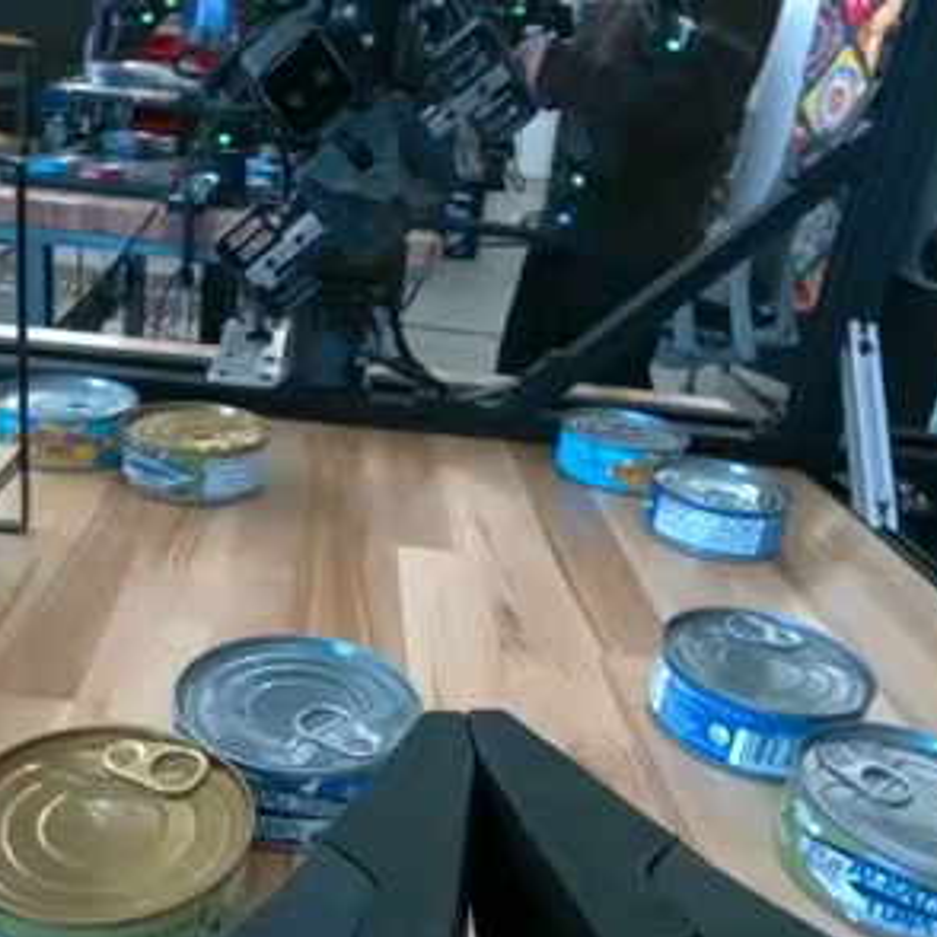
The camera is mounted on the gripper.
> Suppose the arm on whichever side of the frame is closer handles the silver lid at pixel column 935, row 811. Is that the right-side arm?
yes
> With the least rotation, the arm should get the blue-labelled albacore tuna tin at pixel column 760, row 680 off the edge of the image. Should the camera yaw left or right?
left
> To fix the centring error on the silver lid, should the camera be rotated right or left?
right
